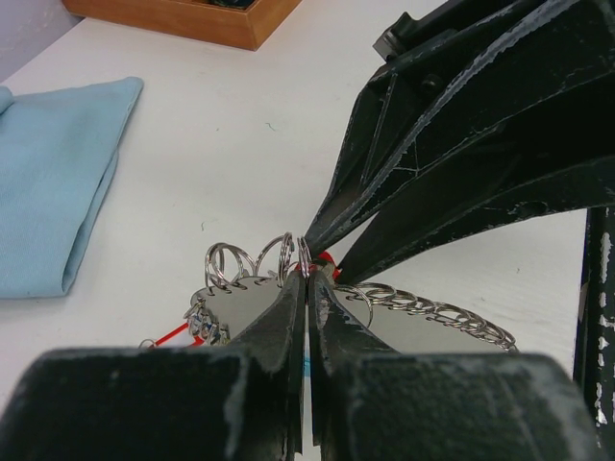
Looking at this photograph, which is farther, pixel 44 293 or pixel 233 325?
pixel 44 293

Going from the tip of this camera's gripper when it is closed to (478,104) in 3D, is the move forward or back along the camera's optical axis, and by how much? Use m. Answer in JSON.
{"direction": "back", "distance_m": 0.046}

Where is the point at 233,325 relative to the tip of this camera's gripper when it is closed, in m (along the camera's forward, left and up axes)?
(0.017, 0.033, -0.023)

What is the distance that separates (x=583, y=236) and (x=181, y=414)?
0.356 metres

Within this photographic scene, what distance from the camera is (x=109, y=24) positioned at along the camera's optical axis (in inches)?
21.78

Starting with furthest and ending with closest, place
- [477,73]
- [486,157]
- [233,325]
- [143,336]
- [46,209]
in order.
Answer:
[46,209]
[143,336]
[233,325]
[486,157]
[477,73]

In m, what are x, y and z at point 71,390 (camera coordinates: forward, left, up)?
(0.031, 0.020, -0.014)

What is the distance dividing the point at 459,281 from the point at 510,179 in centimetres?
18.7

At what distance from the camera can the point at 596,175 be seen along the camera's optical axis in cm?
10.6

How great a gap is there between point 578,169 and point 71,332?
1.119 ft

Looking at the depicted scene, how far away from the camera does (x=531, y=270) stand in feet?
0.948

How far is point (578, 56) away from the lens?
0.084m

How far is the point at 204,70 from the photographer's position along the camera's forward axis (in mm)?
469

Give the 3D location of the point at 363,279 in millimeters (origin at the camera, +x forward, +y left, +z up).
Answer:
(154, -21, -20)

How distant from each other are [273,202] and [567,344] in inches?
10.00

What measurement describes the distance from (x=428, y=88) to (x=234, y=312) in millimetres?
120

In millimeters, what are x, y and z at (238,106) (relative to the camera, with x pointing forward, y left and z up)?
(425, 85, 141)

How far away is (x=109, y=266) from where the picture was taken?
1.064 ft

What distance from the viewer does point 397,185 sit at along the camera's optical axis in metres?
0.127

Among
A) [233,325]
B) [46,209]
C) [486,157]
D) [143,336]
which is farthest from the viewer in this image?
[46,209]

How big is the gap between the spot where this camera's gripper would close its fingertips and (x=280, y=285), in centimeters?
1.1

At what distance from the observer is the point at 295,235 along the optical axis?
12.74 inches

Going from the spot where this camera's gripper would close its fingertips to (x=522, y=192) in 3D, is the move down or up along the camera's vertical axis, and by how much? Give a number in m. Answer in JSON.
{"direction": "up", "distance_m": 0.031}

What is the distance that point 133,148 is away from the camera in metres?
0.403

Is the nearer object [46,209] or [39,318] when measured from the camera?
[39,318]

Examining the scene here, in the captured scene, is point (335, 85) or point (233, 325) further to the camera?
point (335, 85)

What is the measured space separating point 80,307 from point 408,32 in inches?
12.32
